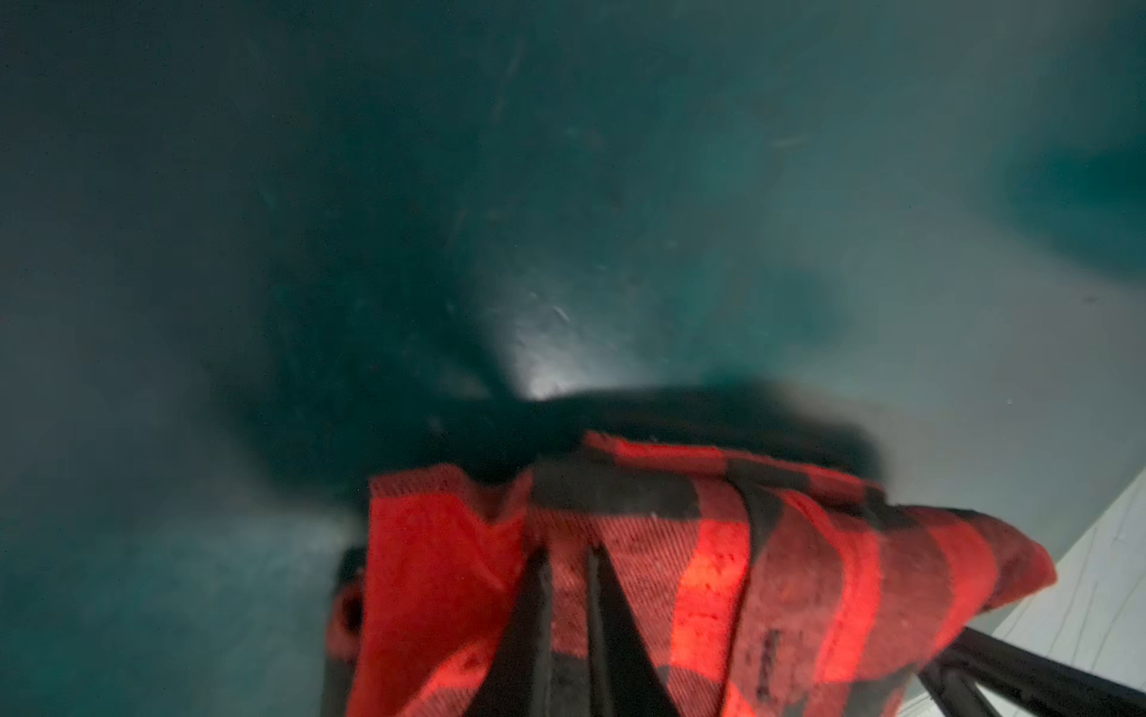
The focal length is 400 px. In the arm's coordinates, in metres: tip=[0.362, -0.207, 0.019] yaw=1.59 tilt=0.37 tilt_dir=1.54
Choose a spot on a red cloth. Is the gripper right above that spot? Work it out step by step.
Red cloth: pixel (797, 591)
Where the gripper would land: (565, 583)
Offset right in the image ≈ 0.055 m
Offset up in the image ≈ -0.007 m
Image right, in the arm's axes = (cos(yaw), sin(yaw)) = (cos(1.59), sin(1.59)) = (-0.019, 1.000)
Image up, in the arm's axes = (-sin(yaw), cos(yaw)) = (-1.000, -0.019)
Move = offset right × image right + offset up × image up = 0.055 × (-0.019, 1.000) + (-0.007) × (-1.000, -0.019) = (0.006, 0.055) m
New position = tip + move = (0.362, -0.207) + (0.006, 0.055) = (0.368, -0.152) m
Distance to move = √(0.006² + 0.055²) = 0.055 m
Lined up (within 0.02 m)? 0.055 ≥ 0.02, so no
